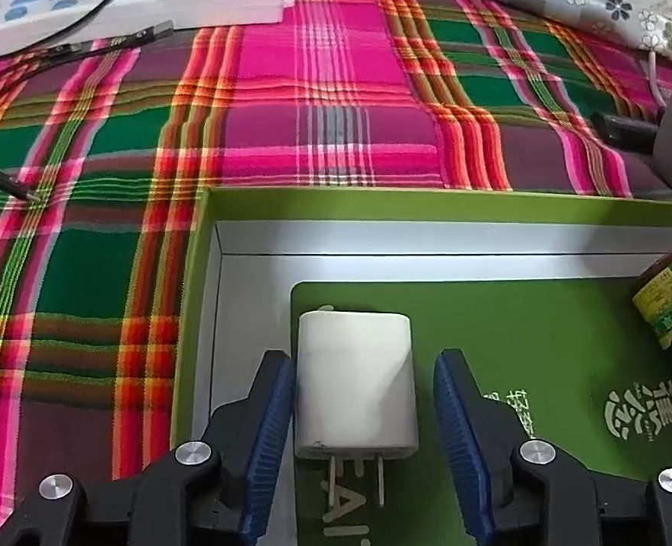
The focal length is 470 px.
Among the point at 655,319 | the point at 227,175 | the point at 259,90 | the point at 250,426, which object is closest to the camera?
the point at 250,426

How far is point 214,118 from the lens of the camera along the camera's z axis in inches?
7.97

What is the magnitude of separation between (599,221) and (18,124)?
0.287 meters

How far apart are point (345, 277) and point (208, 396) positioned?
63 mm

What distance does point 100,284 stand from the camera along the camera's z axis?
0.156m

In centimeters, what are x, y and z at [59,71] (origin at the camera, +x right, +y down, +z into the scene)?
(-17.3, -12.1, 23.3)

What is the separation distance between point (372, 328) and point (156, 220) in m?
0.097

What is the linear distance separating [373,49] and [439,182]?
11.9 centimetres

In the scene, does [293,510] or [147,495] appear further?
[293,510]

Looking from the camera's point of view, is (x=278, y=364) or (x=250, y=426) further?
(x=278, y=364)

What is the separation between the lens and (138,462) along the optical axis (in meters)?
0.125

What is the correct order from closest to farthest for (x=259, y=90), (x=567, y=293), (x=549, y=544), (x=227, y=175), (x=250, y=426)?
(x=549, y=544), (x=250, y=426), (x=567, y=293), (x=227, y=175), (x=259, y=90)

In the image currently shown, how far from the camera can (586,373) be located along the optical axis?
14.9 centimetres

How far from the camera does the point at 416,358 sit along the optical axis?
0.149 metres

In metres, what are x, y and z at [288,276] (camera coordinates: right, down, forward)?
(-0.016, 0.001, 0.163)

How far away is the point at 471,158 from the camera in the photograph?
8.05 inches

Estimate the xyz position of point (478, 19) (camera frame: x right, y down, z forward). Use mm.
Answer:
(107, -192, 307)

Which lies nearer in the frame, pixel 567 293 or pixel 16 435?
pixel 16 435

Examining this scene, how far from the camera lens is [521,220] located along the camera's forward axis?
0.157 metres

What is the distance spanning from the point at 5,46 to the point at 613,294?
0.387 metres

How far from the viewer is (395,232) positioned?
159 millimetres

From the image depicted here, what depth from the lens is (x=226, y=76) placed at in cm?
23.2

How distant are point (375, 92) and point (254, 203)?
0.126 m
